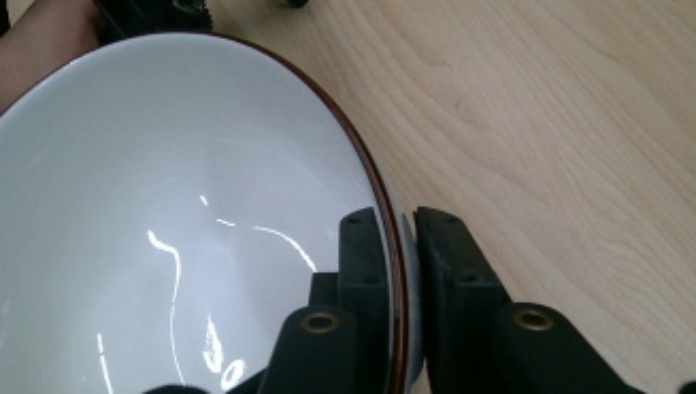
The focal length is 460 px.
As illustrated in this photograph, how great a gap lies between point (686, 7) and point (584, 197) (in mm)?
157

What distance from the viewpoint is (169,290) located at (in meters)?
0.180

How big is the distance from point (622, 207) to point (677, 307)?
0.061 metres

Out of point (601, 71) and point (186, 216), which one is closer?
point (186, 216)

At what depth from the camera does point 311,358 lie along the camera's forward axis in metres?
0.061

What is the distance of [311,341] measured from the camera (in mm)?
65

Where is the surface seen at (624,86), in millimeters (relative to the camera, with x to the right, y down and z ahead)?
(176, -70, 290)

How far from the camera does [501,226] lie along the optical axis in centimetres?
26.7

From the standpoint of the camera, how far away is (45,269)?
170mm

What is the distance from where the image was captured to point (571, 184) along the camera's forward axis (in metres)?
0.272

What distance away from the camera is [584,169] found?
0.899 ft

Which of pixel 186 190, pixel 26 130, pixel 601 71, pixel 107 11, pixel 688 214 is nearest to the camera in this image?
pixel 26 130

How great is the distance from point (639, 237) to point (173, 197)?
0.247 meters

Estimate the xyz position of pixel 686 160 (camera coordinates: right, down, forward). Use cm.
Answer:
(20.3, -2.2, 27.1)

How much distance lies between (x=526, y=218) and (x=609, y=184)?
55mm

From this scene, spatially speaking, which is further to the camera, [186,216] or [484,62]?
[484,62]

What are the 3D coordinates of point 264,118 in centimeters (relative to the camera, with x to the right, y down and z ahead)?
(-2.5, -2.3, 13.9)

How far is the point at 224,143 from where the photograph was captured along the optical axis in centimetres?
16.3

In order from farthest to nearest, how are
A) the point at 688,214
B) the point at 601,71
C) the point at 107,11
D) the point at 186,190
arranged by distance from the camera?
the point at 601,71
the point at 688,214
the point at 107,11
the point at 186,190

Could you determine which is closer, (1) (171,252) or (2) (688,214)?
(1) (171,252)

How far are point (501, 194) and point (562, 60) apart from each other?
104 mm

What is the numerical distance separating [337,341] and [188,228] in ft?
0.422

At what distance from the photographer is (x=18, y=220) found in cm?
16.3
